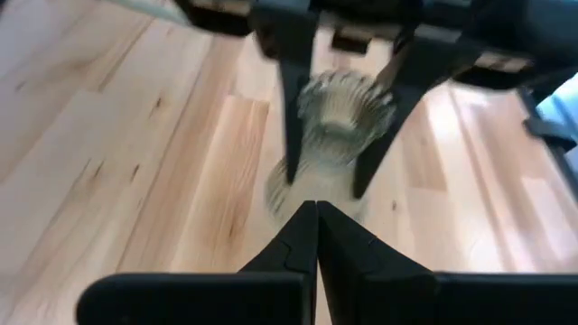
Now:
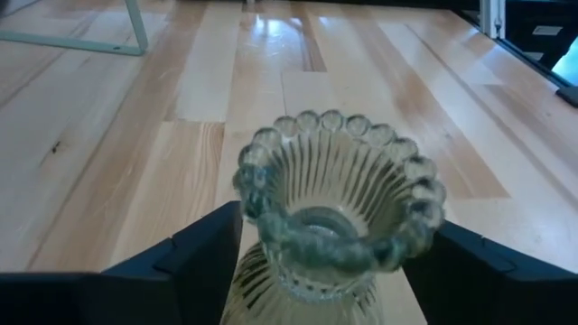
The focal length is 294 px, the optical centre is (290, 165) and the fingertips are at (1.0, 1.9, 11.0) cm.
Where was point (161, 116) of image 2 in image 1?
[226, 89]
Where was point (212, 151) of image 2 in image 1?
[258, 125]
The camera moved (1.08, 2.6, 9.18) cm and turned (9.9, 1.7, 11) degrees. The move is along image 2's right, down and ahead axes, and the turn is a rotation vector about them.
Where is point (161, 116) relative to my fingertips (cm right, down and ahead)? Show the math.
Same point in image 1: (226, 89)
Lens distortion: small
With the camera's turn undone = (226, 89) rotated by (-9.9, -1.7, -11) degrees = (210, 155)
Disparity in x = 210 - 161 = 49 px
Pixels from centre = 210 - 290 = -80 px
Depth = (focal length * move right - pixels from centre * move ahead) / disparity = (294 * 1.08 - (-80) * 9.18) / 49 = (317.52 - (-734.4)) / 49 = 1051.92 / 49 = 21.5 cm
Right of the camera = (x - centre x) * depth / focal length = (161 - 290) * 21.5 / 294 = -9.4 cm
Down from the camera = (y - centre y) * depth / focal length = (116 - 165) * 21.5 / 294 = -3.6 cm
Offset = (right, down, depth) - fingertips = (-9.4, -3.6, 21.5) - (1.0, 1.9, 11.0) = (-10.4, -5.5, 10.5) cm
Between the fingers? no
